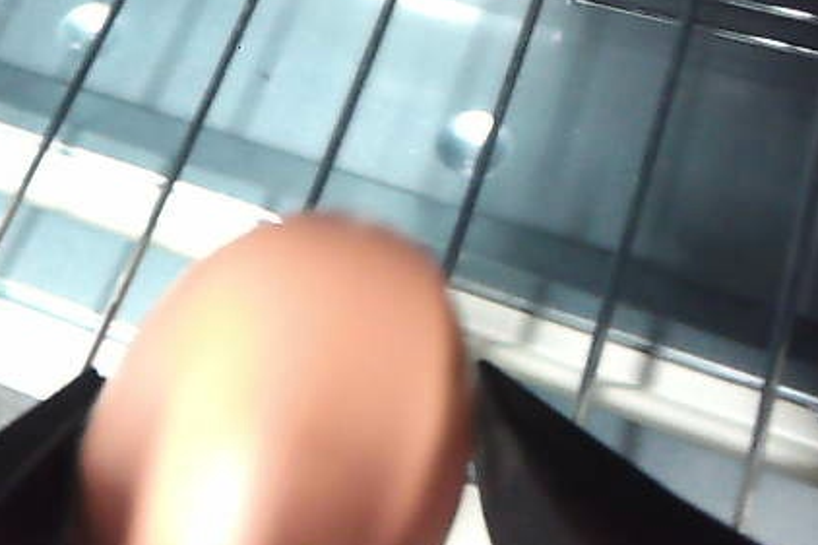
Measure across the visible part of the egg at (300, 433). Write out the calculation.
Real size: about 4.3 cm
Edges: (86, 433), (468, 433)
Size in the image = 468 - 86 = 382 px
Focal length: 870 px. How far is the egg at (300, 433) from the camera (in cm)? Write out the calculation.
Distance from the camera = focal length * real size / size in the image = 870 * 4.3 / 382 = 9.8 cm
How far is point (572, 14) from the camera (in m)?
0.211
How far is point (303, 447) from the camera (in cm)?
9.1
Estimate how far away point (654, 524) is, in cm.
7.9
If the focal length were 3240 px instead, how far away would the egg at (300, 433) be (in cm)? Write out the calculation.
Distance from the camera = focal length * real size / size in the image = 3240 * 4.3 / 382 = 36.5 cm
